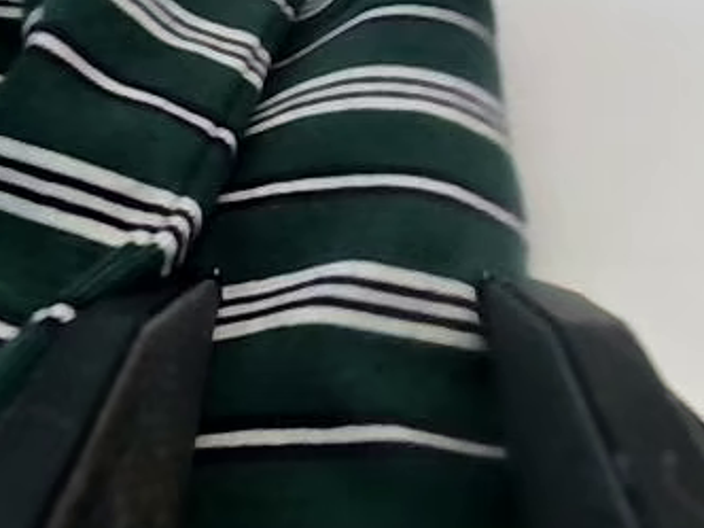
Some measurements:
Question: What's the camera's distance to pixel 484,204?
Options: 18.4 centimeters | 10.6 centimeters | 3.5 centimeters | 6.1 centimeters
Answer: 10.6 centimeters

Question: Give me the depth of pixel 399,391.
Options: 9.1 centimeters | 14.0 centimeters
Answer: 9.1 centimeters

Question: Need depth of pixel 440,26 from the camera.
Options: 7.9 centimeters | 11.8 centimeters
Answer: 11.8 centimeters

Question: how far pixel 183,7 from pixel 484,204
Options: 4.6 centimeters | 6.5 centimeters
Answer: 6.5 centimeters

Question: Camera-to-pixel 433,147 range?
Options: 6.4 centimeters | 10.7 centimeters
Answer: 10.7 centimeters

